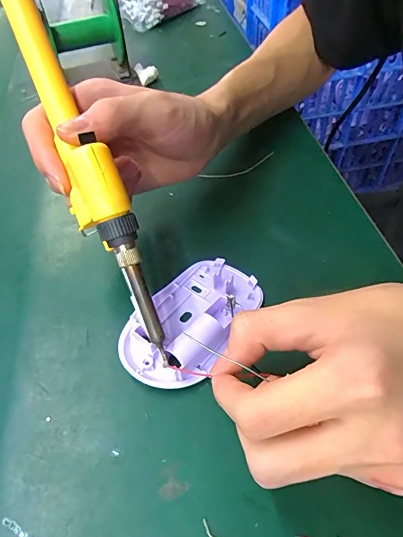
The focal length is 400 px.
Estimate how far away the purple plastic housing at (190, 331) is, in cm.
23.8
